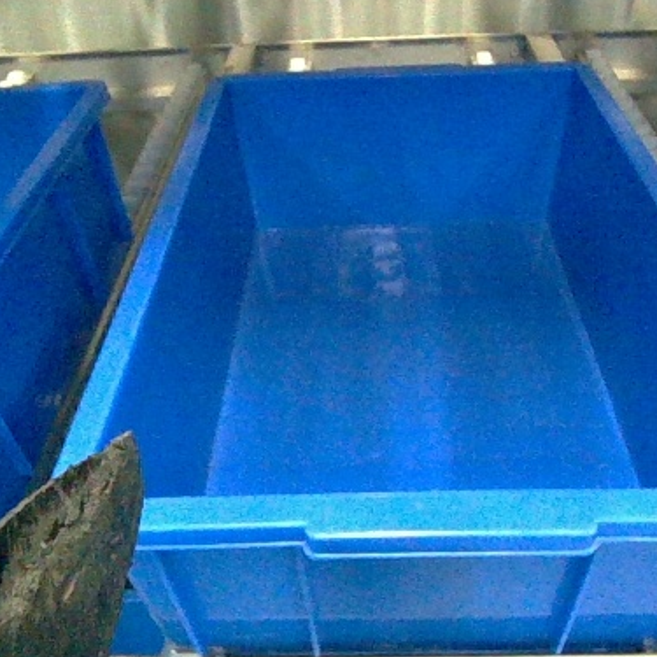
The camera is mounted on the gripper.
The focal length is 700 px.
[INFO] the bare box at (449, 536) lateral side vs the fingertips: right
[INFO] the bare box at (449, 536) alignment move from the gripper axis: 2.8 centimeters right; 16.1 centimeters down
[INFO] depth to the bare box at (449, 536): 29.4 centimeters
